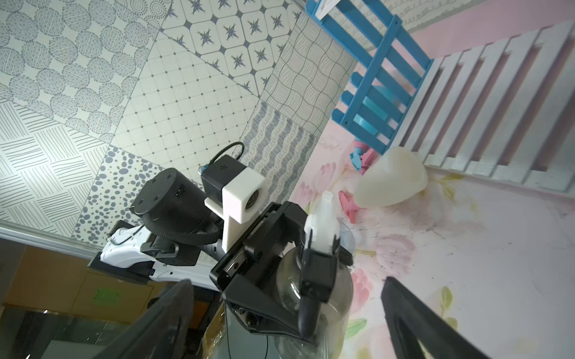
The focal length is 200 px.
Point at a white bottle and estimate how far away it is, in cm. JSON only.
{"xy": [396, 177], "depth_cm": 31.3}
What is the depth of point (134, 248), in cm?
33.2
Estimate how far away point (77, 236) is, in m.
0.67
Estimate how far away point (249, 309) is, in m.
0.16
